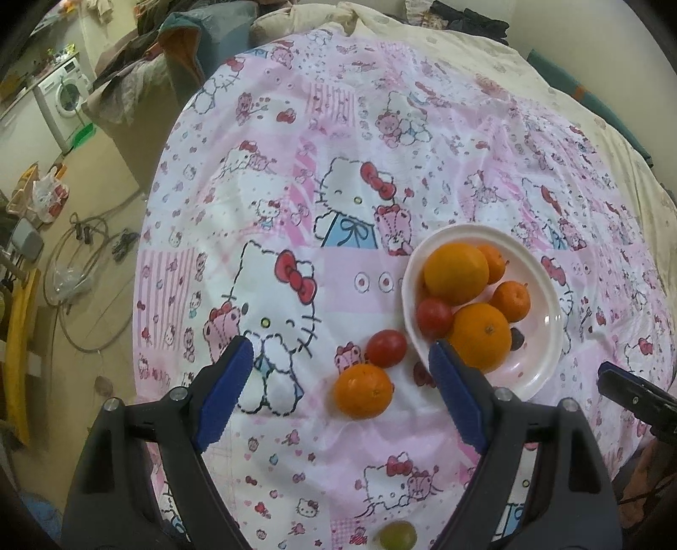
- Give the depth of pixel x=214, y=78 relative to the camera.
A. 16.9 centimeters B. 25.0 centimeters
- B
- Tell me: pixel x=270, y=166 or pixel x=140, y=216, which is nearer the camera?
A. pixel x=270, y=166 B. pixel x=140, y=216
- A
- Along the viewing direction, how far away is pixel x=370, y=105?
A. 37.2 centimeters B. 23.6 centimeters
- A
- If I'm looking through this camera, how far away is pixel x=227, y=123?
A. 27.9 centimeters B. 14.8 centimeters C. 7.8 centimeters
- A
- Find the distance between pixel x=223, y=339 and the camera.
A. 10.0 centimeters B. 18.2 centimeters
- B
